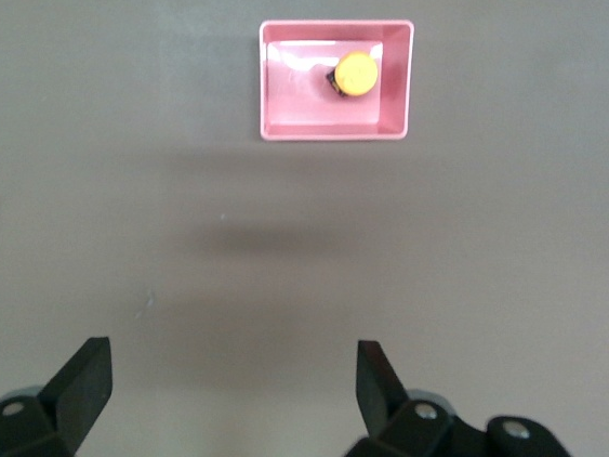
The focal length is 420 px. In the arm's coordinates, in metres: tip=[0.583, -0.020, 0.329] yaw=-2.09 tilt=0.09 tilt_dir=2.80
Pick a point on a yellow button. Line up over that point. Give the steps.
Yellow button: pixel (357, 69)
Where the gripper would land: (248, 190)
Gap right in the image ≈ 0.102 m
Gap up in the image ≈ 0.128 m
Image right, in the arm's axes = (cos(yaw), sin(yaw)) = (cos(-2.09), sin(-2.09)) = (-0.496, -0.868)
Image up, in the arm's axes = (-sin(yaw), cos(yaw)) = (0.868, -0.496)
Move = gap right × image right + gap up × image up = 0.102 × (-0.496, -0.868) + 0.128 × (0.868, -0.496) = (0.061, -0.152) m
New position = tip + move = (0.583, -0.020) + (0.061, -0.152) = (0.644, -0.172) m
Distance to move = √(0.061² + (-0.152)²) = 0.164 m
Already lined up (within 0.02 m)? 0.164 ≥ 0.02, so no
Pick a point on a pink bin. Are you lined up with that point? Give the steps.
Pink bin: pixel (302, 109)
Where the gripper would land: (248, 190)
Gap right in the image ≈ 0.062 m
Gap up in the image ≈ 0.092 m
Image right, in the arm's axes = (cos(yaw), sin(yaw)) = (cos(-2.09), sin(-2.09)) = (-0.496, -0.868)
Image up, in the arm's axes = (-sin(yaw), cos(yaw)) = (0.868, -0.496)
Move = gap right × image right + gap up × image up = 0.062 × (-0.496, -0.868) + 0.092 × (0.868, -0.496) = (0.049, -0.099) m
New position = tip + move = (0.583, -0.020) + (0.049, -0.099) = (0.632, -0.119) m
Distance to move = √(0.049² + (-0.099)²) = 0.110 m
Lined up (within 0.02 m)? 0.110 ≥ 0.02, so no
